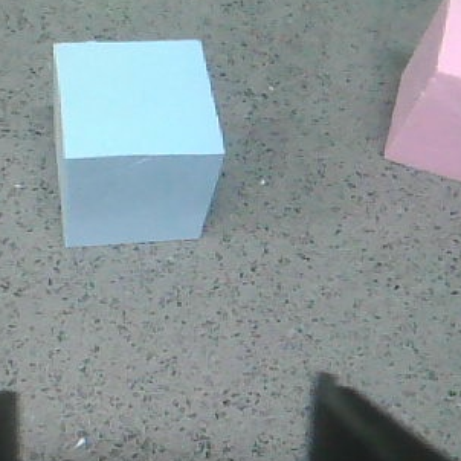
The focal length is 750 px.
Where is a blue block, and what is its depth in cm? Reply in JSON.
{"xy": [138, 133], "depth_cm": 27.9}
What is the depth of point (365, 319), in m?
0.318
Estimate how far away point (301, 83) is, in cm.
38.5
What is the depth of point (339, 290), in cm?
32.4
